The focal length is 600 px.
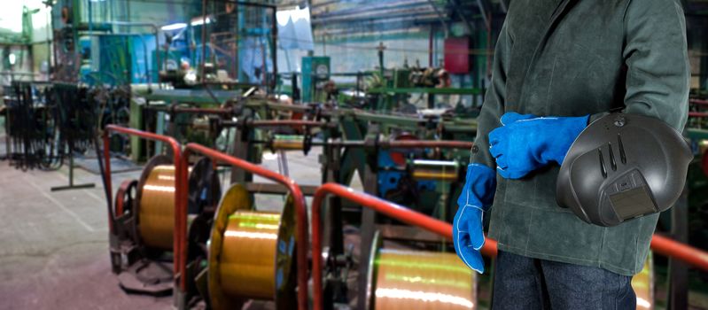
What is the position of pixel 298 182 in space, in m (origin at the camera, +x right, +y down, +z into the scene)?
(-0.93, 0.45, 9.98)

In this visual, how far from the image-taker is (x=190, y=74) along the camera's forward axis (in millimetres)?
12055

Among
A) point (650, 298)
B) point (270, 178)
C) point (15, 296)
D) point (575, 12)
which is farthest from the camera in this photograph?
point (15, 296)

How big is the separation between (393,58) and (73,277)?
1474 centimetres

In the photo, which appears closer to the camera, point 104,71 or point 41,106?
point 41,106

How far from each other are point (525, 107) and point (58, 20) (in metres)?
19.3

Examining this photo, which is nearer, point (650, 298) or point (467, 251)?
point (467, 251)

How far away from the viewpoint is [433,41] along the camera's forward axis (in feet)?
58.3

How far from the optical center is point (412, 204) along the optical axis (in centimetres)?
580

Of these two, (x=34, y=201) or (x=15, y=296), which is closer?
(x=15, y=296)

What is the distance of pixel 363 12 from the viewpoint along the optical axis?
1892cm

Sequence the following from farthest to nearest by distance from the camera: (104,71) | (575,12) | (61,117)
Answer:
(104,71), (61,117), (575,12)

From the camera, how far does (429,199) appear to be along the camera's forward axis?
6293mm

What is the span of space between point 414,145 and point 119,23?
10.3 meters

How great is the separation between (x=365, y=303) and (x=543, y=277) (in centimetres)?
222

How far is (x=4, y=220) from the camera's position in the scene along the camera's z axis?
24.0 ft

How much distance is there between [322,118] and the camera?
671 centimetres

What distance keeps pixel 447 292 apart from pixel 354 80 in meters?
17.5

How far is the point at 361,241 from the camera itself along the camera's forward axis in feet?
13.3

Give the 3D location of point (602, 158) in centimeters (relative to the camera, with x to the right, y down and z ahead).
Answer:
(41, 1, 99)

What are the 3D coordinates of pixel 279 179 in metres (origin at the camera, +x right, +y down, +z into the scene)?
(-0.44, 0.14, 3.51)

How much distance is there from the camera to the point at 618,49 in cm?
113

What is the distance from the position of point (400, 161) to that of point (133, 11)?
18.1 meters
